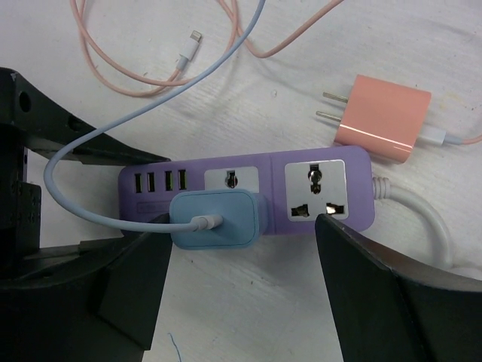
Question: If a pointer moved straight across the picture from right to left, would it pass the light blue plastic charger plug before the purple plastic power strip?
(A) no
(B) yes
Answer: B

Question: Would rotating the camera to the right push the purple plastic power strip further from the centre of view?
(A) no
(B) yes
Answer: B

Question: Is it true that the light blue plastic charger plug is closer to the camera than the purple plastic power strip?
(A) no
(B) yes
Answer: B

